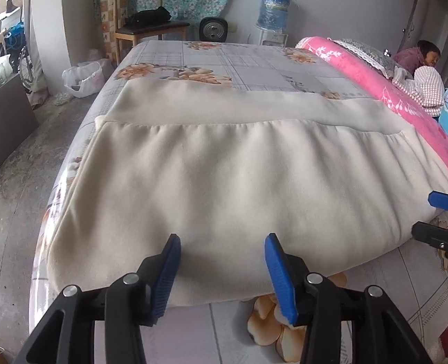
- depth gap the wooden chair at (149, 28) vs the grey floral sheet at (239, 63) (mm): 542
- Euclidean distance the fan at (213, 28) to the wooden chair at (149, 28) (mm): 708
- straight-line distance the grey floral sheet at (239, 63) to pixel (97, 229) (mm): 431
- camera range to the fan at (213, 28) (mm): 1445
- pixel (197, 259) z distance from camera (mm): 123
- depth of pixel (196, 363) (mm): 98
- depth reading for pixel (369, 151) (mm): 202
